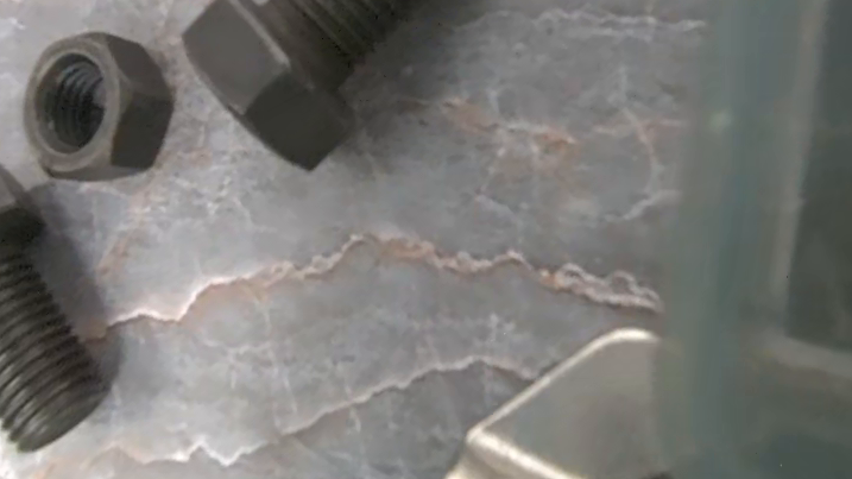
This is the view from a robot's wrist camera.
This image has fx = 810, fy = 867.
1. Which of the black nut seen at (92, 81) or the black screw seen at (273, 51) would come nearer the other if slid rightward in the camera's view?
the black nut
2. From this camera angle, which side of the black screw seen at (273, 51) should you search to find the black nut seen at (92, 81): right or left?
left
